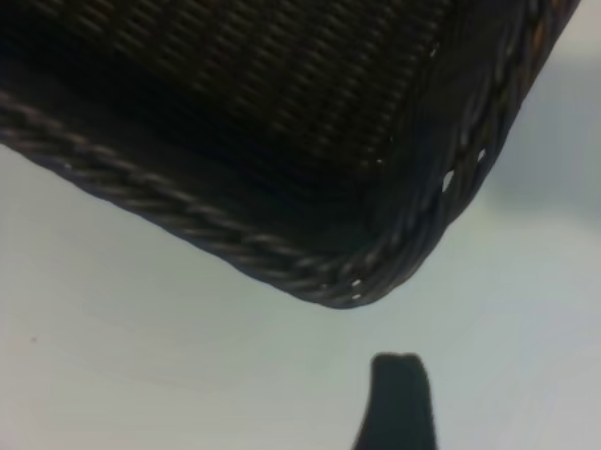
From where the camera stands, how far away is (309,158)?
0.335 meters

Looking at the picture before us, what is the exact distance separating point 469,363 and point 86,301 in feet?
0.641

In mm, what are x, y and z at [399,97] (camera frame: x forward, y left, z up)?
(337, -49, 64)

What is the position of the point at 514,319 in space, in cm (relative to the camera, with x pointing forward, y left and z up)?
(33.3, -10.4, -4.6)

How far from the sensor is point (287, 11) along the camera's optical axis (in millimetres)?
348

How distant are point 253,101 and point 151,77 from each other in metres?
0.053

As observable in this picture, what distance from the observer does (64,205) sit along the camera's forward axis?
0.365 meters

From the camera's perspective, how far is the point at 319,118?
33.9cm

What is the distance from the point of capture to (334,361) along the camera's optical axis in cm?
33.9

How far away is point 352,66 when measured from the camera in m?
0.343

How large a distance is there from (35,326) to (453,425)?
215mm

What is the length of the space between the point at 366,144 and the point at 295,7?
0.082 metres

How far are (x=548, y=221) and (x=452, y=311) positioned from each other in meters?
0.067

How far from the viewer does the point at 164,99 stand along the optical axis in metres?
0.341

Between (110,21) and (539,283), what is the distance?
253 millimetres

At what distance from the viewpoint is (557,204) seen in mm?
341

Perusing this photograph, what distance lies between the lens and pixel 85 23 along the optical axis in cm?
34.7

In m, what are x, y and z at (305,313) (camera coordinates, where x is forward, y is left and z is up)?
(0.344, -0.002, -0.044)
